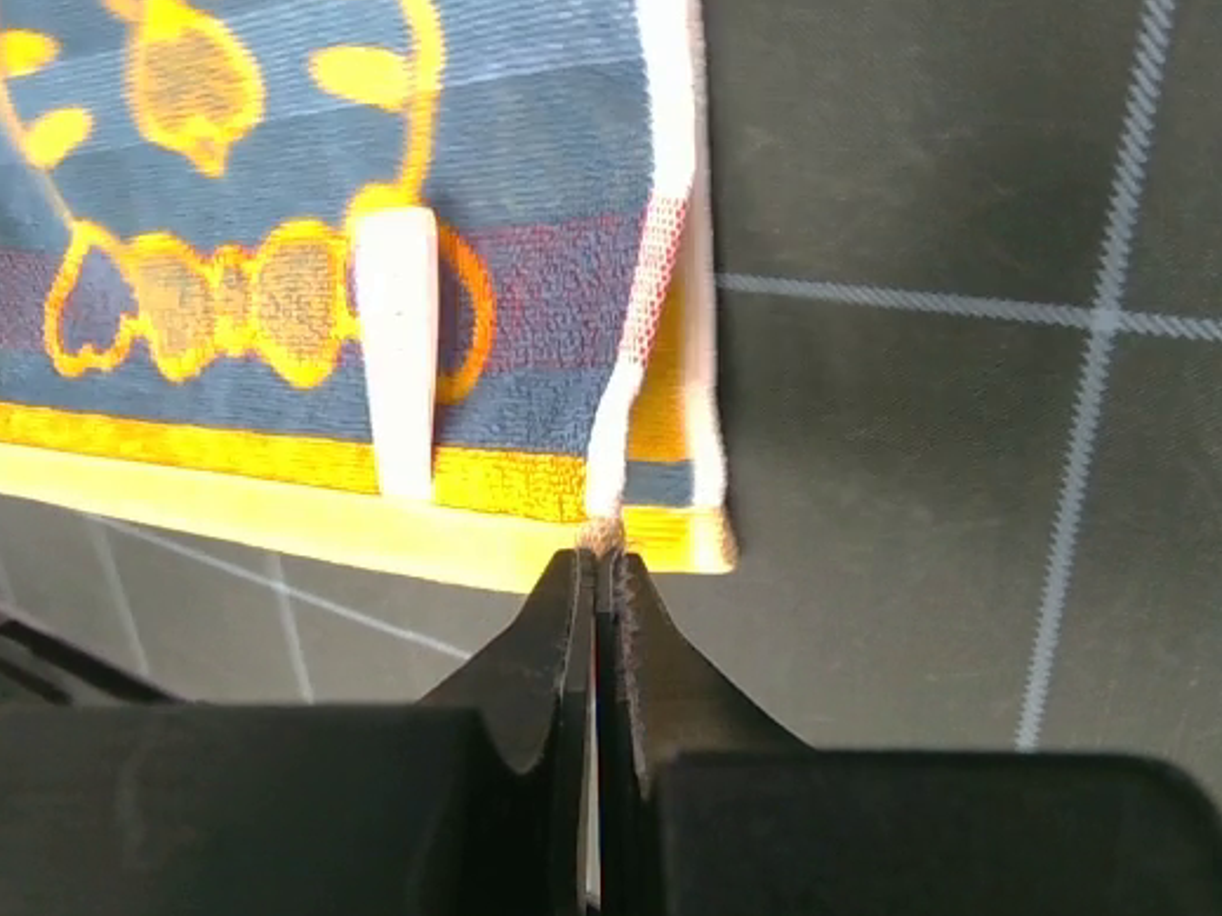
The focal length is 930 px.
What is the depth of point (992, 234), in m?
0.136
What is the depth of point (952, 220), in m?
0.138
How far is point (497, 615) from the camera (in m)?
0.235
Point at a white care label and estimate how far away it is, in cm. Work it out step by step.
Location: (399, 239)
Edge pixels: (395, 210), (395, 495)
Size in pixels = 495 - 210 = 285 px
Real size ≈ 5.9 cm
Depth = focal length · real size / size in pixels = 930 · 5.9 / 285 = 19.3 cm
